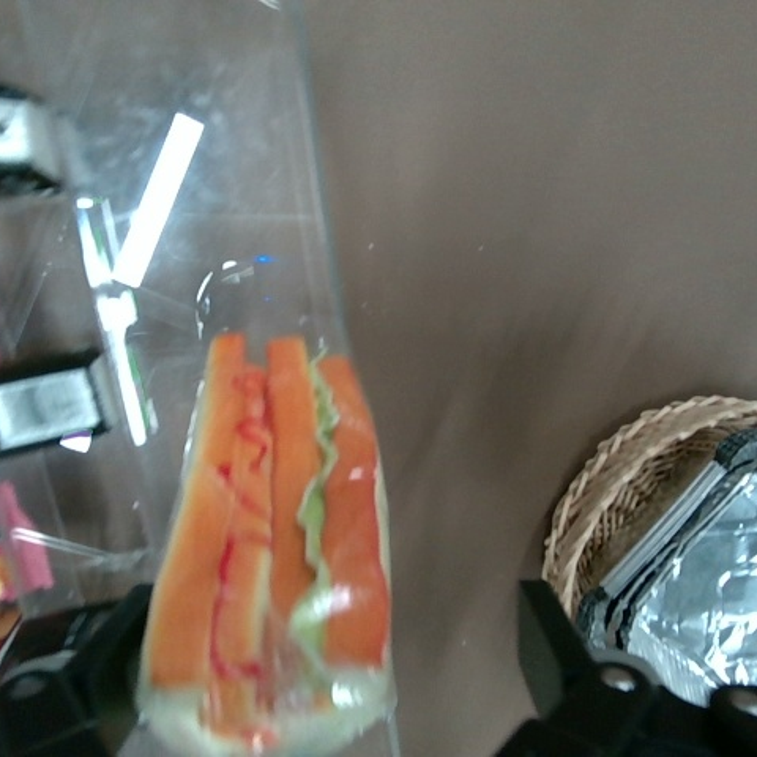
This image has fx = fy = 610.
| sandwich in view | yes |
